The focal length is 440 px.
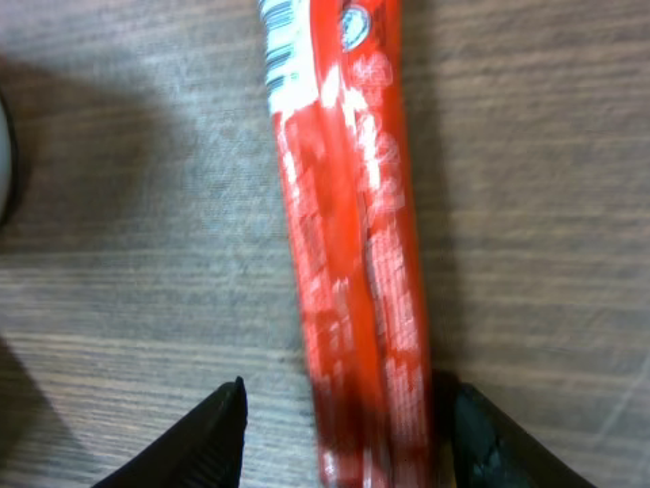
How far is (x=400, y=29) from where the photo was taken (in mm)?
88

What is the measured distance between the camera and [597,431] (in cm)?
8.6

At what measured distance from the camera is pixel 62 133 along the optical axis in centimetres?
12.8

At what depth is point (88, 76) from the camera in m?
0.123

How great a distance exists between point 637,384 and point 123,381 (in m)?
0.129

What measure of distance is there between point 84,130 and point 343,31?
0.082 metres

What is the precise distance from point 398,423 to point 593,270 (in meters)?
0.050

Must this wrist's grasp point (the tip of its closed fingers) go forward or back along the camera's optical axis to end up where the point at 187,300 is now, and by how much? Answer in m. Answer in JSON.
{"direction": "forward", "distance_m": 0.024}

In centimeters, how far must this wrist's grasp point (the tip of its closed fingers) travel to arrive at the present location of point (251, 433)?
3.5

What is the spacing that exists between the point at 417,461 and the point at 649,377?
0.049 meters

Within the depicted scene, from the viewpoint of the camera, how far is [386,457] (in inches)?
3.67

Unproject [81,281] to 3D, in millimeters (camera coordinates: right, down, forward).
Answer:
(-71, 11, 131)

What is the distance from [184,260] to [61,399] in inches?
2.57

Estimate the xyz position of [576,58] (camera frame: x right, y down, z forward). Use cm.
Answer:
(4.8, -3.6, 8.1)

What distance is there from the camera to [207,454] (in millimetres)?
72

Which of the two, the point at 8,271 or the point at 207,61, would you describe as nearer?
the point at 207,61

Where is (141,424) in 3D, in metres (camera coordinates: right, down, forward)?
(-0.052, 0.052, 0.128)

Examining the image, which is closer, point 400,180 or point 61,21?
point 400,180

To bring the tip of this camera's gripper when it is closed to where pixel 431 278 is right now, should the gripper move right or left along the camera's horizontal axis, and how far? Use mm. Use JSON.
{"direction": "right", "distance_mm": 18}

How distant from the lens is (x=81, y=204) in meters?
0.128

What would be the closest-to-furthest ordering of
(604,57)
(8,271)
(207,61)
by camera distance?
1. (604,57)
2. (207,61)
3. (8,271)

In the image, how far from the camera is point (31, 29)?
129mm

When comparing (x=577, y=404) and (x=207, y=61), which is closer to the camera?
(x=577, y=404)

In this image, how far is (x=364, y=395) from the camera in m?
0.092

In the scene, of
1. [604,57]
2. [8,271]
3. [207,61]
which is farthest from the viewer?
[8,271]

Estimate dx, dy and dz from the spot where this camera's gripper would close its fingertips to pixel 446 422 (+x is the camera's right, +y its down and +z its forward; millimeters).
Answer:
(22, 5, 2)

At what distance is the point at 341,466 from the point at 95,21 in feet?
0.426
